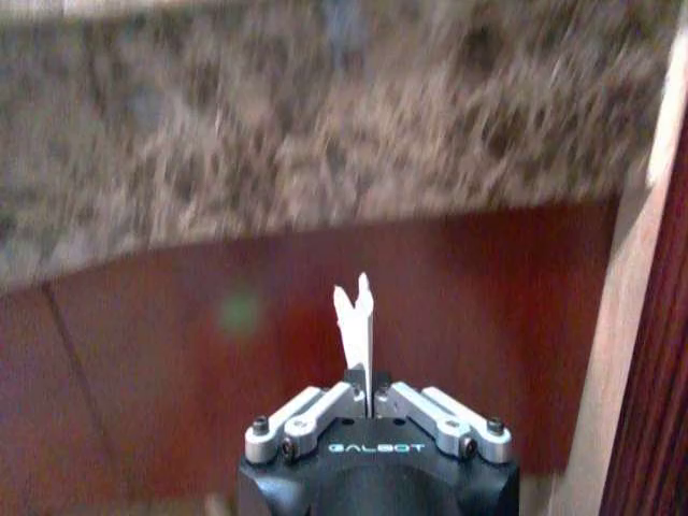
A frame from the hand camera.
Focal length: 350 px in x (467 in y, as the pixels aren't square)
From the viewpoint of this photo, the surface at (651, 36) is 28.3 cm away.
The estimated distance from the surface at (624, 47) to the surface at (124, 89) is 42.2 cm.
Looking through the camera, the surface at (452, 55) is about 29.0 cm away.
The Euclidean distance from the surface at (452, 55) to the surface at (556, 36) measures 8.4 cm.
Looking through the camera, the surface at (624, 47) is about 28.6 cm away.
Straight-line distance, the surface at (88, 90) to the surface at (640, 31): 46.2 cm.
